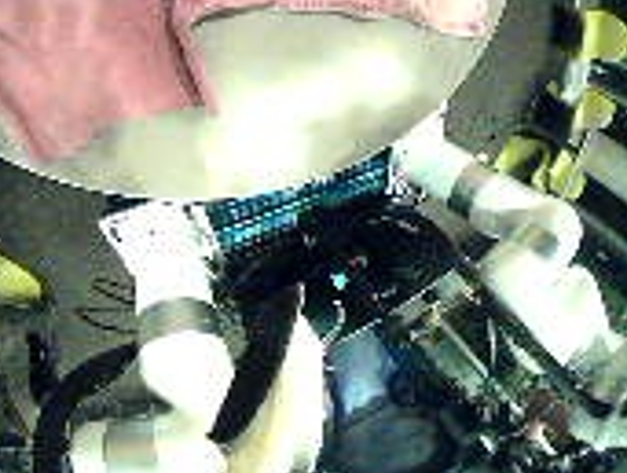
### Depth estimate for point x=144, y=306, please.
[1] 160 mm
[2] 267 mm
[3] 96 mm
[2]

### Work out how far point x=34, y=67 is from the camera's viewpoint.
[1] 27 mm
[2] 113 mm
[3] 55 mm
[2]

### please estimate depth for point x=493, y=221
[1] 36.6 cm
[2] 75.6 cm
[1]

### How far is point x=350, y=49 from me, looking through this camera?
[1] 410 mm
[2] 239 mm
[2]

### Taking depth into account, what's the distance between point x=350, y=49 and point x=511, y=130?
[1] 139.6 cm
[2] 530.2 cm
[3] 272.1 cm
[3]

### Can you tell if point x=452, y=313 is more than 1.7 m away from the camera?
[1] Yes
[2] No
[1]

